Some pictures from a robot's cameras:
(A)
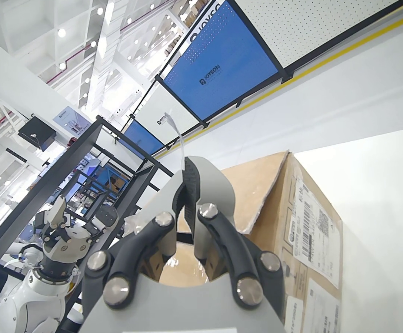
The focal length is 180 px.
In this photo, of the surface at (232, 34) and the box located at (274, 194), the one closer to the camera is the box located at (274, 194).
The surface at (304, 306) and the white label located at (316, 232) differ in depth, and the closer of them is the surface at (304, 306).
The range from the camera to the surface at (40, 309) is 0.3m.
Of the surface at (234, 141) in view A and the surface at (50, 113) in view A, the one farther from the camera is the surface at (50, 113) in view A.
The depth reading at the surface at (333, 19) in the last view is 1.6m.
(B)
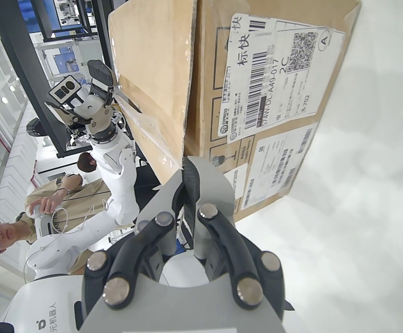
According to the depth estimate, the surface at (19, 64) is 0.5m from the camera.
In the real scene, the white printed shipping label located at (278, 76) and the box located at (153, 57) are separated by 0.1m, point to point.
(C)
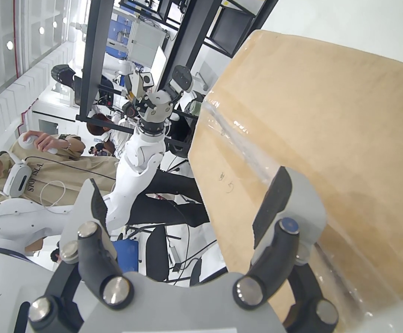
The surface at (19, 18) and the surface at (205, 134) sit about 5.7m from each other.
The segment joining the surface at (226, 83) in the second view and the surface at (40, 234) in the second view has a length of 1.1m.
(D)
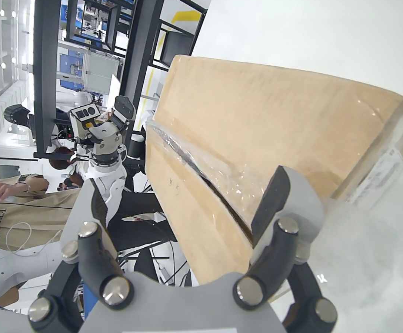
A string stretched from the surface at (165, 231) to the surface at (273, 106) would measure 1.0m.
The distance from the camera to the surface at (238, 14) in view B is 0.1m.
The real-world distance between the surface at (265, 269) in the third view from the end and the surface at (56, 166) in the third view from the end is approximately 5.5m.
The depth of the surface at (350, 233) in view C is 0.1m.
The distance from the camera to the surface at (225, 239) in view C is 0.2m.
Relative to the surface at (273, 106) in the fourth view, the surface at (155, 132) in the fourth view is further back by 0.2m.
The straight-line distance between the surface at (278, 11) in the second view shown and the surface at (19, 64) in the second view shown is 0.8m.
